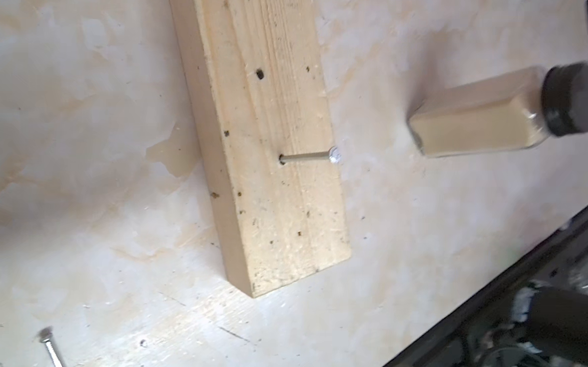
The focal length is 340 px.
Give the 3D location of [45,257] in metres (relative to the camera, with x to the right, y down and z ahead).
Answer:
(-0.136, 0.038, 0.159)

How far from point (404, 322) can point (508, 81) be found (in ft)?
0.644

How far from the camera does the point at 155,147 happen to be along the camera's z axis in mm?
197

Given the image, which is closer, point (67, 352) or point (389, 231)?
point (67, 352)

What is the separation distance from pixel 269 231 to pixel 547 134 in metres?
0.201

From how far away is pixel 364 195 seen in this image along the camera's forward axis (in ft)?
0.973

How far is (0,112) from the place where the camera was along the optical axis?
0.490 ft

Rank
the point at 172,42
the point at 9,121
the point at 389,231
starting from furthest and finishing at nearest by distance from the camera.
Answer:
the point at 389,231 > the point at 172,42 > the point at 9,121

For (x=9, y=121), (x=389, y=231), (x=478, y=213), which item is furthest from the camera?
(x=478, y=213)

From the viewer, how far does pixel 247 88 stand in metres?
0.191

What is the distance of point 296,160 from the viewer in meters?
0.189

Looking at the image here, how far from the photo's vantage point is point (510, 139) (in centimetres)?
27.9

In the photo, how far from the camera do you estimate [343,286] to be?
28.2 cm

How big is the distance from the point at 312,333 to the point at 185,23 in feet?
0.732

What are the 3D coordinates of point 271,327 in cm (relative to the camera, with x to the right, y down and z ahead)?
(-1.7, 9.9, 24.2)

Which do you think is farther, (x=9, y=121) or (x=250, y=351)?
(x=250, y=351)

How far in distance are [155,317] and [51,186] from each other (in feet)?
0.316

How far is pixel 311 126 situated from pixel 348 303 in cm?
14.7

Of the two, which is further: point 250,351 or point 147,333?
point 250,351

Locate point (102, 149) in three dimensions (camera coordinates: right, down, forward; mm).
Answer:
(-112, -19, 178)

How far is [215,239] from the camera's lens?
218 mm

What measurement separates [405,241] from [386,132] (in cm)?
9.3

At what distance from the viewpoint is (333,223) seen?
0.738 feet
